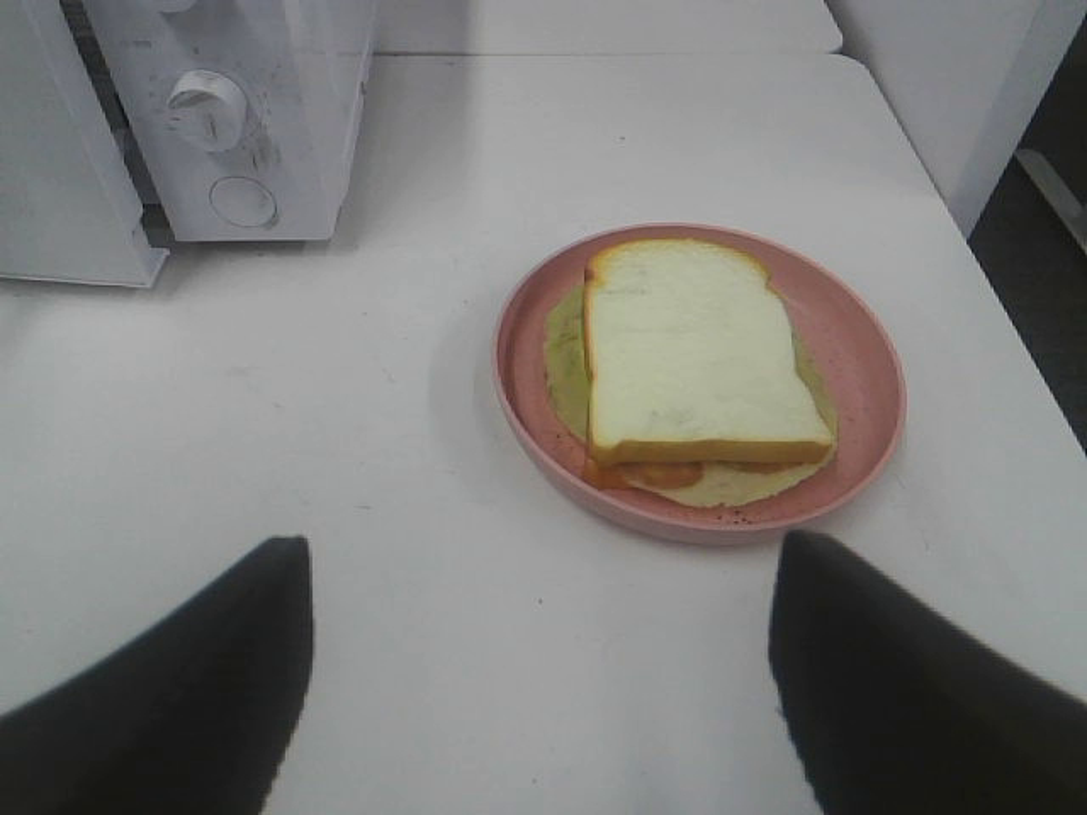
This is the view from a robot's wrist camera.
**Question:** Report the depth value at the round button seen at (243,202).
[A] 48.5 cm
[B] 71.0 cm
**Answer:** [A] 48.5 cm

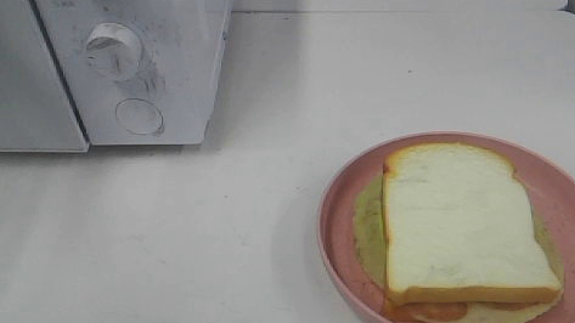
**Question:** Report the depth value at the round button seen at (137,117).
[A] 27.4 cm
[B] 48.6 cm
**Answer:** [B] 48.6 cm

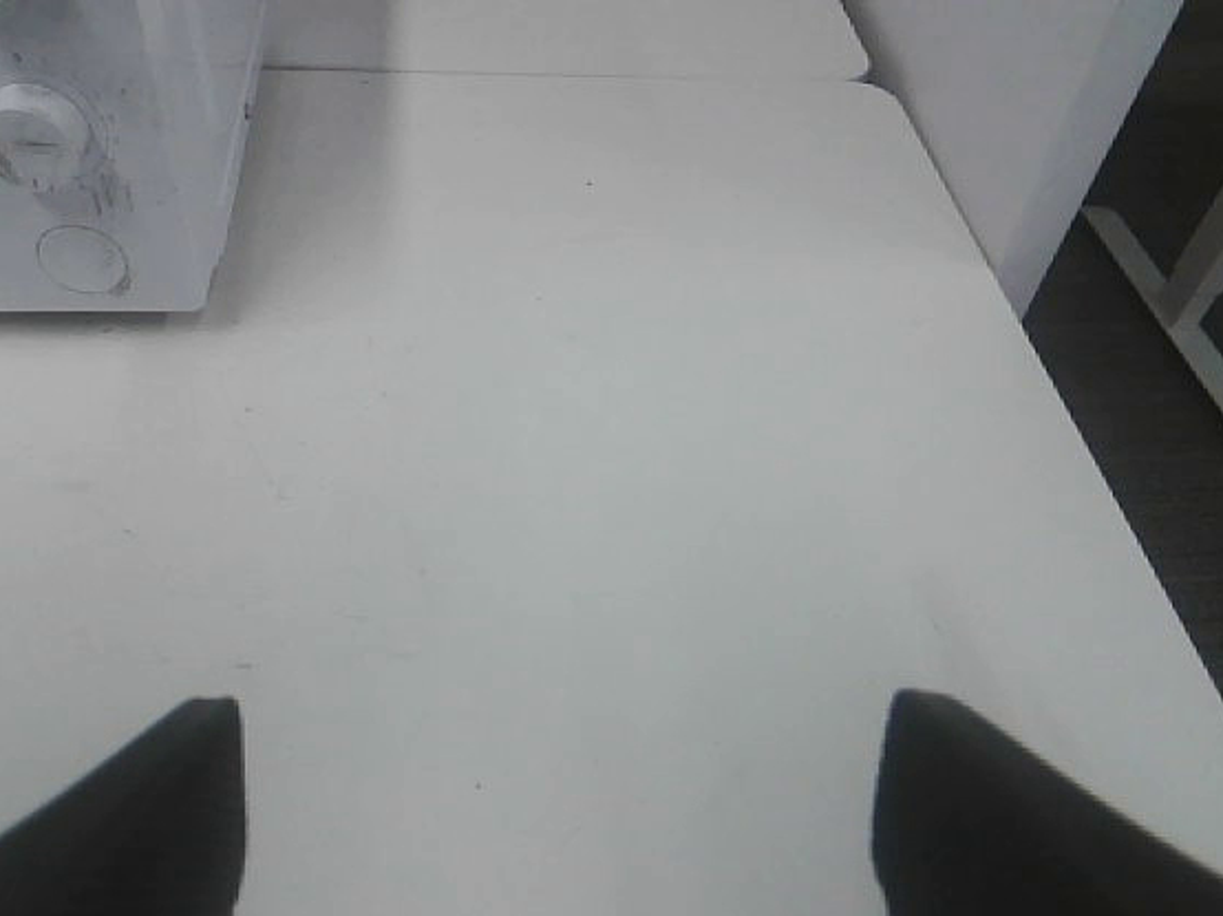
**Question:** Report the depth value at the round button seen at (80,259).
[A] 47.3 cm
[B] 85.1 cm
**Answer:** [A] 47.3 cm

